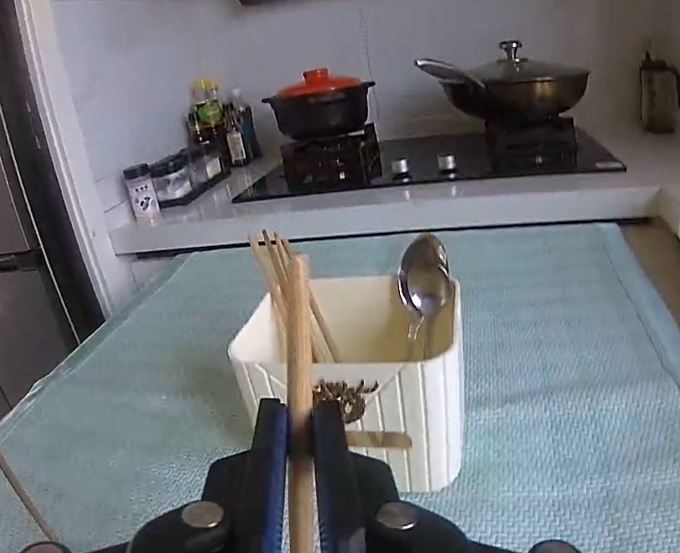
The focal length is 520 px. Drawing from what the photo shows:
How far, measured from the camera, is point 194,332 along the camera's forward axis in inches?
25.89

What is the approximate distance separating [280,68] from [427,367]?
121.4 cm

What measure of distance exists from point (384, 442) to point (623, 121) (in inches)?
47.65

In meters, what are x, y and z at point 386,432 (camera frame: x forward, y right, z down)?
(0.343, 0.033, 0.107)

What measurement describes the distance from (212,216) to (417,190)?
381 mm

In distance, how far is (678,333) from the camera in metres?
0.47

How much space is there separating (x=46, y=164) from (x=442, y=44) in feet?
3.21

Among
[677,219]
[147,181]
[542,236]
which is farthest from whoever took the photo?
[147,181]

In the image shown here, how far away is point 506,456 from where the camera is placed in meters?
0.38

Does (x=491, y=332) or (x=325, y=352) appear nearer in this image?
(x=325, y=352)

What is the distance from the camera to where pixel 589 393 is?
41.9cm

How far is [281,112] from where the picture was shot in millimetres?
1073

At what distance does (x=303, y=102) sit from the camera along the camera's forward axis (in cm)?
102.5

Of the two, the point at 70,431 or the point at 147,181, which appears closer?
the point at 70,431

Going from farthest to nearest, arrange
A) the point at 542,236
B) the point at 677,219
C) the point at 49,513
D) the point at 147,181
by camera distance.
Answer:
1. the point at 147,181
2. the point at 542,236
3. the point at 677,219
4. the point at 49,513

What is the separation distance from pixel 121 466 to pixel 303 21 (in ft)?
3.95

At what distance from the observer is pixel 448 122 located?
1303mm

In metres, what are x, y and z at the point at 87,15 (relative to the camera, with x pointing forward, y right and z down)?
(0.898, -0.525, -0.559)

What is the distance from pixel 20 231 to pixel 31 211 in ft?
0.27

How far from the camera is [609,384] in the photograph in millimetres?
423

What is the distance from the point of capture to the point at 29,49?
76.4cm

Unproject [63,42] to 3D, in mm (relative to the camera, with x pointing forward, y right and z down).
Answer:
(832, -535, -465)

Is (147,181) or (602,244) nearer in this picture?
(602,244)
